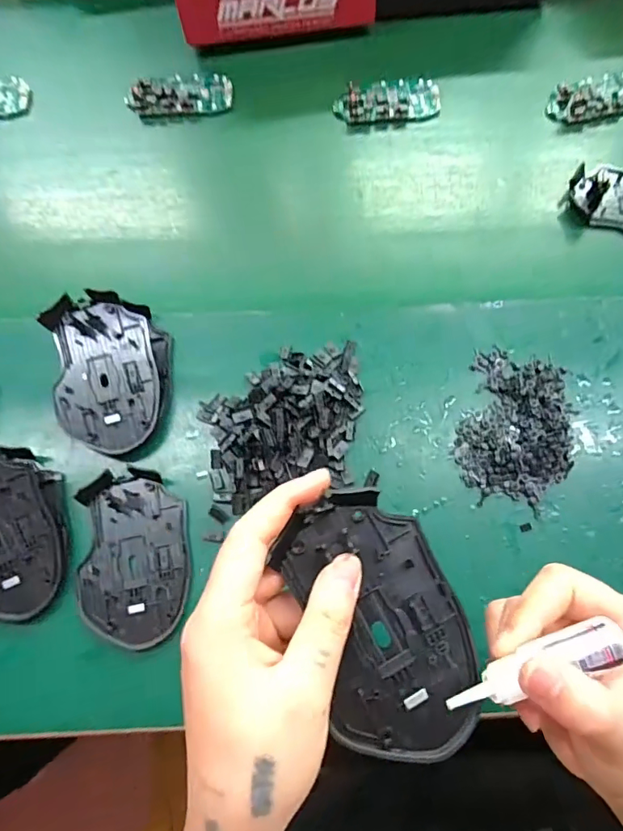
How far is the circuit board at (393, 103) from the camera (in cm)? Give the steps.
Opposite edges: (331, 107), (440, 98)
Actual size ~ 10.2 cm
Apparent size = sqrt((440 - 331)**2 + (107 - 98)**2) = 109 px
Focal length ~ 470 px
Depth = focal length * actual size / apparent size = 470 * 10.2 / 109 = 44.0 cm
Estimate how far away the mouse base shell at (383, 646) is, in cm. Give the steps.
Opposite edges: (330, 491), (430, 762)
Actual size ~ 12.6 cm
Apparent size = sqrt((430 - 330)**2 + (762 - 491)**2) = 289 px
Depth = focal length * actual size / apparent size = 470 * 12.6 / 289 = 20.5 cm
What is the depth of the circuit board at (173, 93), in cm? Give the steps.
Opposite edges: (125, 99), (233, 93)
Actual size ~ 10.2 cm
Apparent size = sqrt((233 - 125)**2 + (99 - 93)**2) = 108 px
Depth = focal length * actual size / apparent size = 470 * 10.2 / 108 = 44.4 cm
